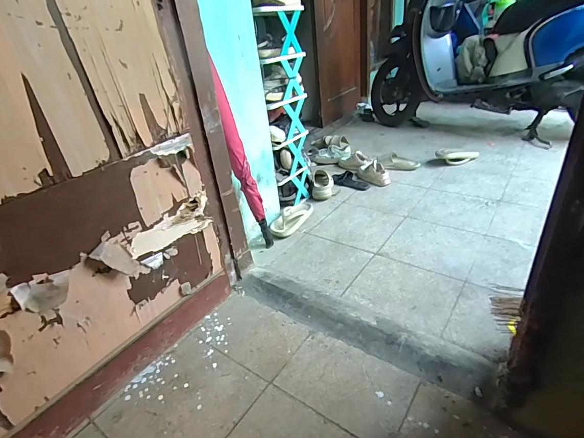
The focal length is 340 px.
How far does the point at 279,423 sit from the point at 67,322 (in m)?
0.520

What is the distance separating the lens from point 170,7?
80.9 centimetres

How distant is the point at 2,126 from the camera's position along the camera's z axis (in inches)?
23.27

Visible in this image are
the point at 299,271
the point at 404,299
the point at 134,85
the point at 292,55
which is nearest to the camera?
the point at 134,85

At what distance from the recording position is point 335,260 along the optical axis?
4.198 ft

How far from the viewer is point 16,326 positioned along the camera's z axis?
67.3cm

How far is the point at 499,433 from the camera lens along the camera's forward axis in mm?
710

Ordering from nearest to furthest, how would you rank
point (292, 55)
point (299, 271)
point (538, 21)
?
1. point (299, 271)
2. point (292, 55)
3. point (538, 21)

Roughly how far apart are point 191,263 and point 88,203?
35.2 centimetres

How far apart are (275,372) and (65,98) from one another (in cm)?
77.4

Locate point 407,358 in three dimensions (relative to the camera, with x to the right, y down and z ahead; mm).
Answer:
(291, 352, 869)

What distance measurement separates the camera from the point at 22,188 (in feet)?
2.070

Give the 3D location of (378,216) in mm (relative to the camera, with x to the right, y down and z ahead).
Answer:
(384, -12, 1531)

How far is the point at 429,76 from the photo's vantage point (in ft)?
7.680

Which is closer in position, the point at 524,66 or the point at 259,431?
the point at 259,431

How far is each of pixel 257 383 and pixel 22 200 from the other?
2.137 feet

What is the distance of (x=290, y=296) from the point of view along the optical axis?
1103mm

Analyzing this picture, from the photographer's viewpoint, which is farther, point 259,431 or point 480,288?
point 480,288

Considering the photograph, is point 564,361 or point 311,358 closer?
point 564,361

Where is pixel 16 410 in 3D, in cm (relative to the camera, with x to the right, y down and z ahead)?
(-57.0, 39.6, 71.3)

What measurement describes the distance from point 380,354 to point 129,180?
2.473 ft

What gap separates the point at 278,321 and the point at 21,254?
0.654 metres

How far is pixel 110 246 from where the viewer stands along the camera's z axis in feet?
2.564
